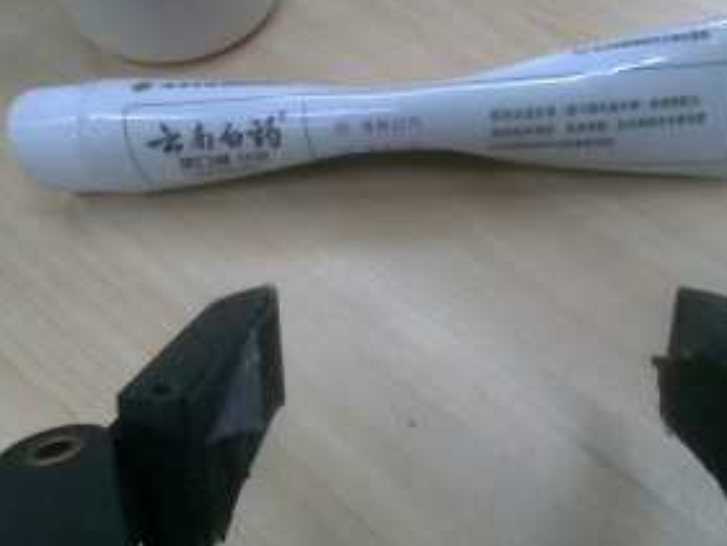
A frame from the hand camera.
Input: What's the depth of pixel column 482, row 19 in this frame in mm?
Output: approx. 189 mm
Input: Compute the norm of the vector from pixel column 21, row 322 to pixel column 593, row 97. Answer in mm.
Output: approx. 150 mm
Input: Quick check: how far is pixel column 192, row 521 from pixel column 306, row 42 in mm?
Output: approx. 163 mm
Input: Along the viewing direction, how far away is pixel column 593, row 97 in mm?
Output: approx. 126 mm
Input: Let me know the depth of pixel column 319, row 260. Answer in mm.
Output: approx. 148 mm
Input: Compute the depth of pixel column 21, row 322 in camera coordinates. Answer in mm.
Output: approx. 150 mm
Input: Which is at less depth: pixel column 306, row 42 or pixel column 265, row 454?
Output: pixel column 265, row 454
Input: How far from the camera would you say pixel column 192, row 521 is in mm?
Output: approx. 67 mm
